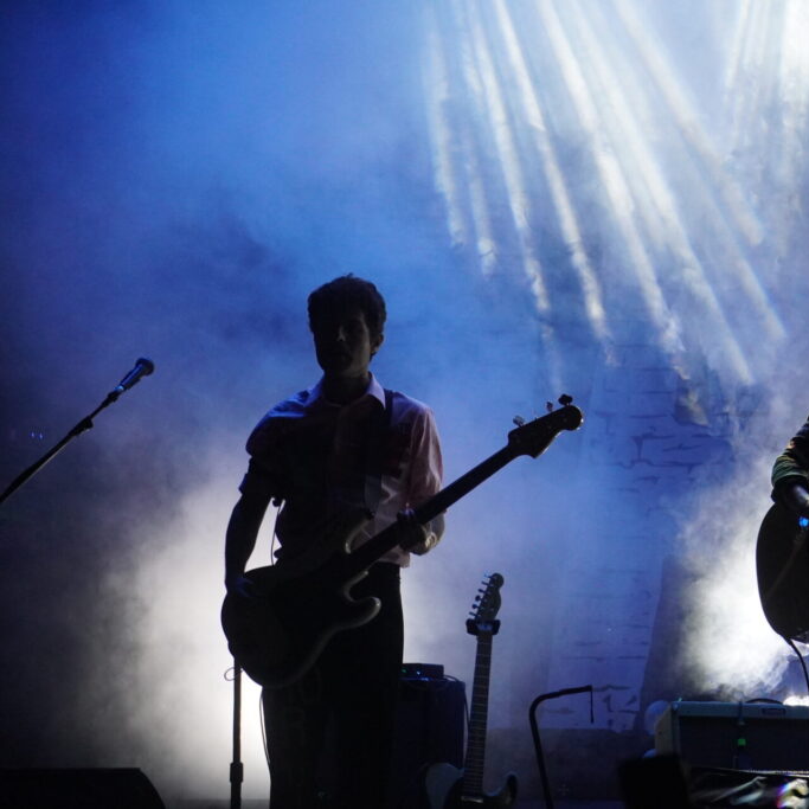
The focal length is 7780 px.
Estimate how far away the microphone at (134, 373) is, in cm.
2060.0
